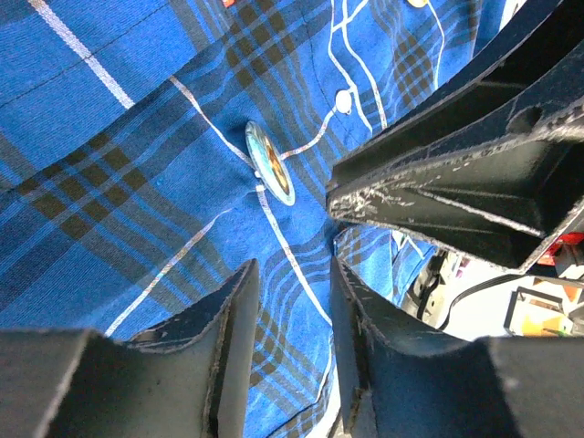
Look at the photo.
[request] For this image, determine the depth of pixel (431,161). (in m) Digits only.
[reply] 0.121
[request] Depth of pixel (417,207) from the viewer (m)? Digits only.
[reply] 0.141
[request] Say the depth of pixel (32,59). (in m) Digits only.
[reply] 0.101
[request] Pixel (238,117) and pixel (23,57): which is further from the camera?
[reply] pixel (238,117)
